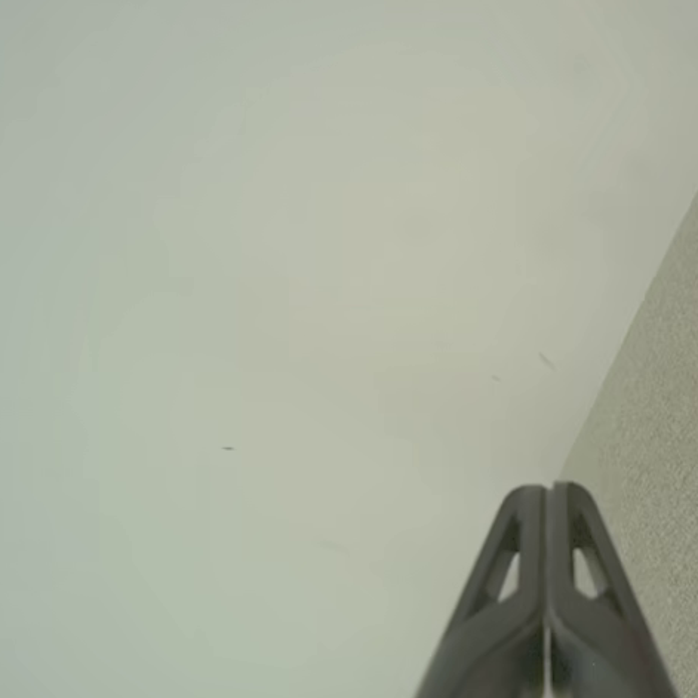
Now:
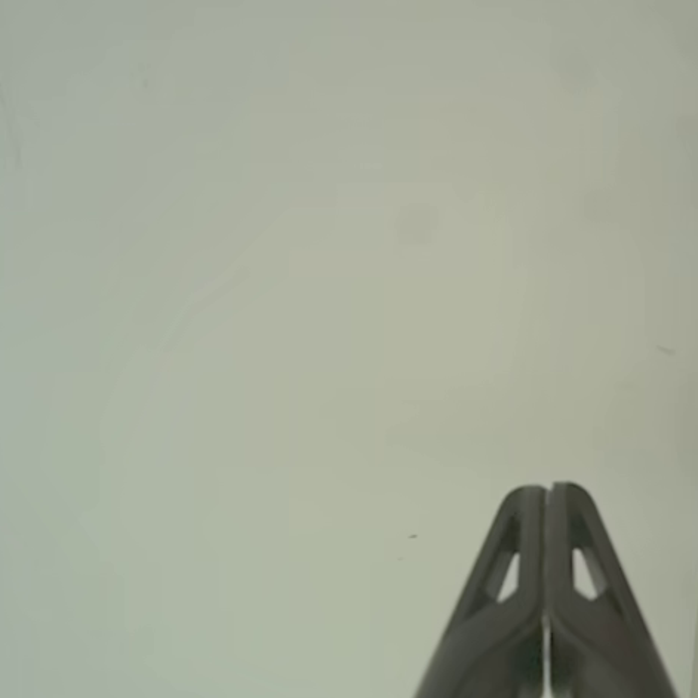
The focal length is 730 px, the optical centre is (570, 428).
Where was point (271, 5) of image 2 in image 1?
out of view
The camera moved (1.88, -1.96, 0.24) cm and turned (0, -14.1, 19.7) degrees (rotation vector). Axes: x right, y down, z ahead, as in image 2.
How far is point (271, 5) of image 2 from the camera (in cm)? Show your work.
Match in image 1: out of view, so can't triangulate
Depth ≈ 41.6 cm
